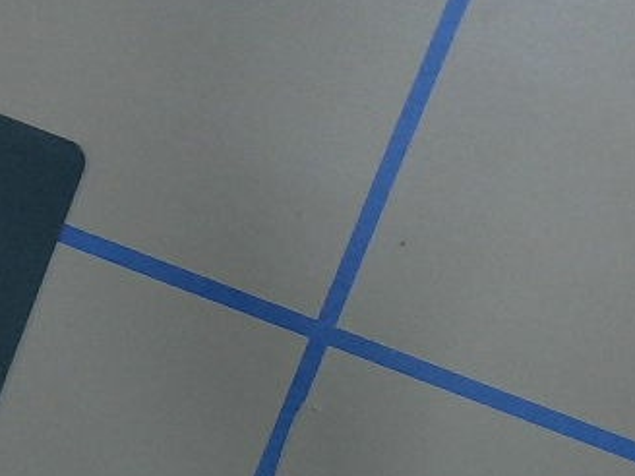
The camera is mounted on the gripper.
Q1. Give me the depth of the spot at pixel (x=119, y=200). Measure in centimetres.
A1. Roughly 44.8 centimetres from the viewpoint.

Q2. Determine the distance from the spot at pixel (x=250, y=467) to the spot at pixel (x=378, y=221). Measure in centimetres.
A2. approx 14.1 centimetres

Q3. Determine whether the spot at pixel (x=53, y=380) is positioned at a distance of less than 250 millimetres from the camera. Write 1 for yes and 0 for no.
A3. 0

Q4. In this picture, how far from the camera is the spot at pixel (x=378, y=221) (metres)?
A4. Looks like 0.450 metres.

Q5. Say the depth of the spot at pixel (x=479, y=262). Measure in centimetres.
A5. Around 45.1 centimetres.

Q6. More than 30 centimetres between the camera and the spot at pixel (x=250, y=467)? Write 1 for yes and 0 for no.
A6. 1

